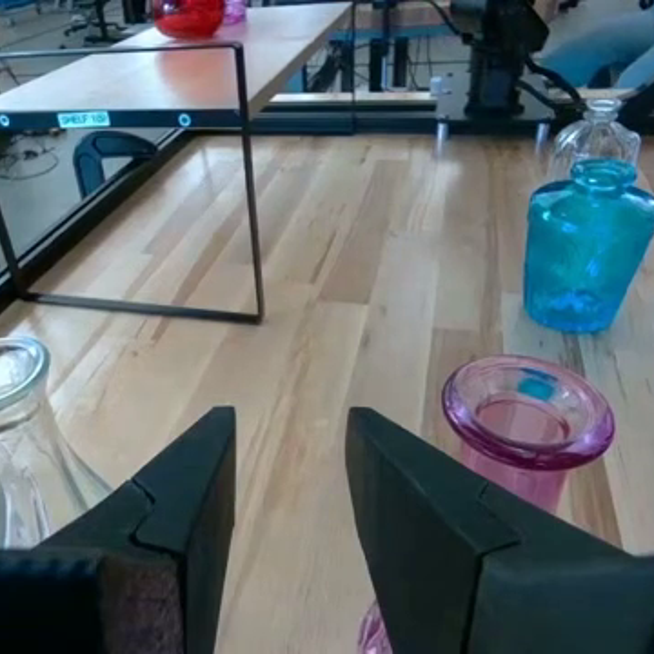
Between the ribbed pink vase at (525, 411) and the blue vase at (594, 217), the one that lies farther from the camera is the blue vase.
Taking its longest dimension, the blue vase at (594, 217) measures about 10.4 centimeters.
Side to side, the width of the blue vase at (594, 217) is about 6.8 centimeters.
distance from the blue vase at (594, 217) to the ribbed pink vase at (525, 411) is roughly 25.7 centimeters
